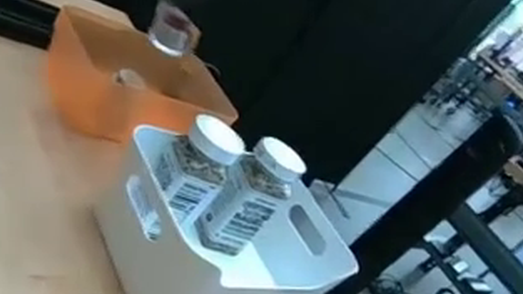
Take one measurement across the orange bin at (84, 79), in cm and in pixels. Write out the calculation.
True span ≈ 19.8 cm
Opposite edges: (46, 58), (230, 123)
Span in pixels = √((230 - 46)² + (123 - 58)²) = 195 px
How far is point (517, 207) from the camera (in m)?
2.669
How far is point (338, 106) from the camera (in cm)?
178.8
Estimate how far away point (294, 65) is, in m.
1.576
